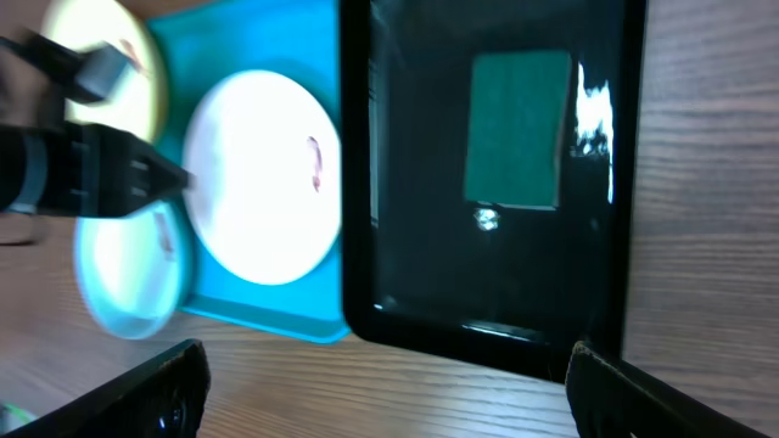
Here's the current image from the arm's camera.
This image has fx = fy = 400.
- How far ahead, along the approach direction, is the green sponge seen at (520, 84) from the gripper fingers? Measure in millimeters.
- It's 175 mm.
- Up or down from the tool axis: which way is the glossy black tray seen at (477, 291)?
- Shift down.
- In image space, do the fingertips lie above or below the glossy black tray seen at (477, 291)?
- In the frame, the fingertips are below the glossy black tray seen at (477, 291).
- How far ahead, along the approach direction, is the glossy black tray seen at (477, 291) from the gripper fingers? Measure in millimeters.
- It's 168 mm.
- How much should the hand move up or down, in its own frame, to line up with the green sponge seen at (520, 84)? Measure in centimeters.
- It's 4.6 cm up in the gripper's frame.
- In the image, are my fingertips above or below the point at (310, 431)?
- The fingertips appear above the point at (310, 431) in the image.
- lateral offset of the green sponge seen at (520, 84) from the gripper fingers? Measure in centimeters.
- From here, 7.9 cm right.
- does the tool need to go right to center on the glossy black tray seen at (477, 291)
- yes
